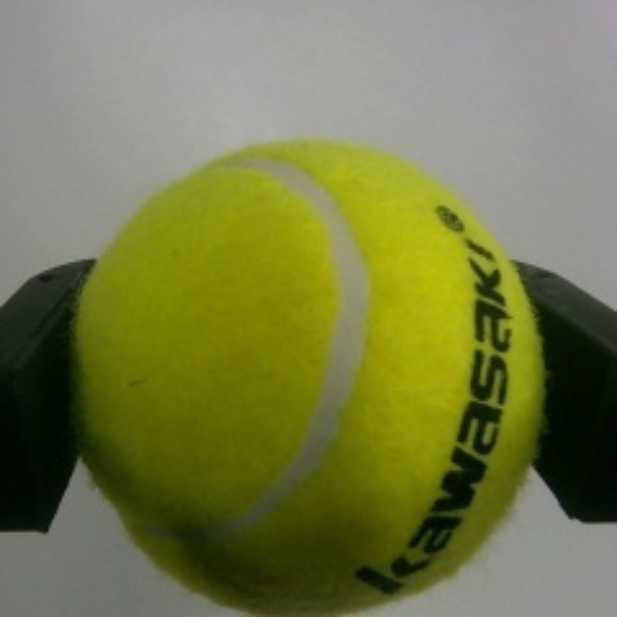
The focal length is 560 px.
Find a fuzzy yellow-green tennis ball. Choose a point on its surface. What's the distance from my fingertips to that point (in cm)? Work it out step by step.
Where the fingertips would meet: at (292, 340), depth ≈ 11.2 cm
Fuzzy yellow-green tennis ball: at (312, 368), depth ≈ 6.3 cm
Ahead = object depth - fingertip depth = 6.3 - 11.2 = -4.9 cm
Right of the fingertips ≈ -0.2 cm
Down from the fingertips ≈ 0.0 cm
Total distance = √(ahead² + right² + down²) = √((-4.9)² + (-0.2)² + 0.0²) = 4.9 cm
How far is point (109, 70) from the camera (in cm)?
21.2
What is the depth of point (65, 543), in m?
0.205
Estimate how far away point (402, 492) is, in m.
0.064
